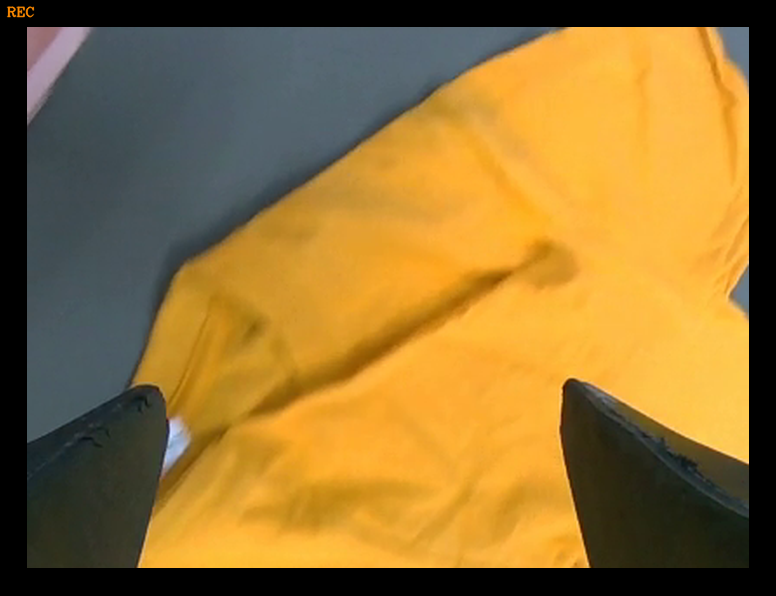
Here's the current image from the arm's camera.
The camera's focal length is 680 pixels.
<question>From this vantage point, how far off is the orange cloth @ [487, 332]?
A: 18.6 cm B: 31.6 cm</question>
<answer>B</answer>
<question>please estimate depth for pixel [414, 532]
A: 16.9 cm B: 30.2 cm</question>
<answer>B</answer>
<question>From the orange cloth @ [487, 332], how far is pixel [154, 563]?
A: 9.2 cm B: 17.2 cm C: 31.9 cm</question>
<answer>B</answer>
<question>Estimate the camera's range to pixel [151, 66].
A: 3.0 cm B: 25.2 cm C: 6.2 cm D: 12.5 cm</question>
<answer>B</answer>
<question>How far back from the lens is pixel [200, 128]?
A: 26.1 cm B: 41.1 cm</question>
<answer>A</answer>
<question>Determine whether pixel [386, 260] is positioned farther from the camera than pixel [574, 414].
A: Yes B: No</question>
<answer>A</answer>
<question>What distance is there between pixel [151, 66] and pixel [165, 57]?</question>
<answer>0.6 cm</answer>
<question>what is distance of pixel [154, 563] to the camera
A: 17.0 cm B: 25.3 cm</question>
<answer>B</answer>
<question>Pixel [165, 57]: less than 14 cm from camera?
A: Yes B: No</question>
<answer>B</answer>
